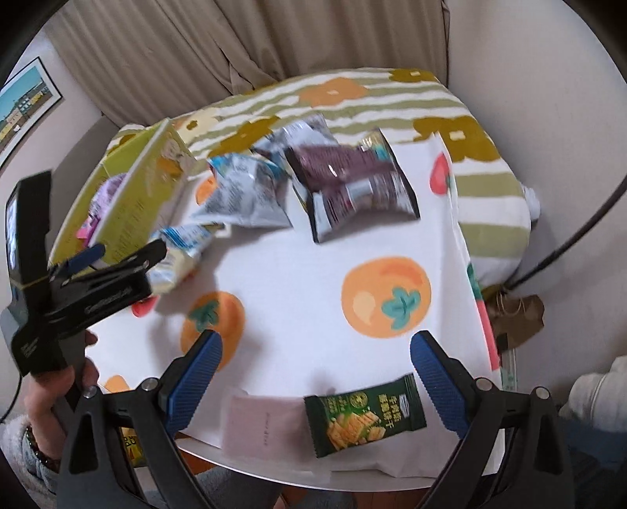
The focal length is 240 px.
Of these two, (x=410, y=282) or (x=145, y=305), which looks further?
(x=145, y=305)

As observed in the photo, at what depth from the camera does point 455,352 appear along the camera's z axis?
0.17 meters

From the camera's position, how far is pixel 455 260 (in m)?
0.18

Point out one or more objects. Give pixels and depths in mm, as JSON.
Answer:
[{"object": "dark green cracker packet", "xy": [365, 415], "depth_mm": 159}]

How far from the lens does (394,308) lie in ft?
0.70

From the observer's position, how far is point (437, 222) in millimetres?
240

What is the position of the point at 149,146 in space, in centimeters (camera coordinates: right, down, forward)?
(-26.0, -18.9, 27.5)

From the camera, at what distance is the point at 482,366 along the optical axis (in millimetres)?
129

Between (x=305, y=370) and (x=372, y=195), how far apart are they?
0.581ft

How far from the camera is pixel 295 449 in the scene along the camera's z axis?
146mm

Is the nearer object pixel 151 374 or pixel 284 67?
pixel 151 374

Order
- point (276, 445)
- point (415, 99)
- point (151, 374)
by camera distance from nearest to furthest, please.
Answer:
point (276, 445)
point (151, 374)
point (415, 99)

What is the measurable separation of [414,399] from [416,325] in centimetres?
6.8

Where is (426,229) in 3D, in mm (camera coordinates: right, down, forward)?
(124, -41, 242)

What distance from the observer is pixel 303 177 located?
24.7cm

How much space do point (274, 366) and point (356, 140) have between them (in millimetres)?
626

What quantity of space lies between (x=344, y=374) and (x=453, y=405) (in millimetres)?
143

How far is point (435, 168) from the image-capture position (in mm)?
269
